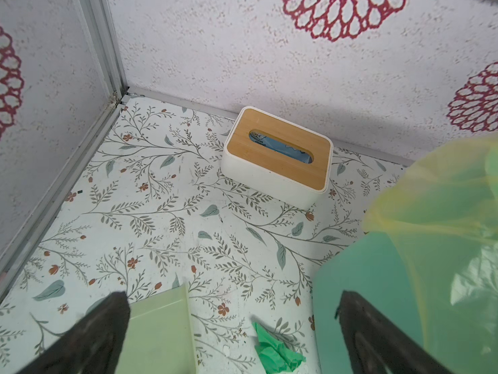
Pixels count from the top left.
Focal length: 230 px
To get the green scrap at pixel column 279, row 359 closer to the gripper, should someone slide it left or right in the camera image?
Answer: left
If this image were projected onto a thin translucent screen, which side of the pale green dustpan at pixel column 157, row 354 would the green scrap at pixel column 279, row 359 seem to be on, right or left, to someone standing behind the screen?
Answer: left
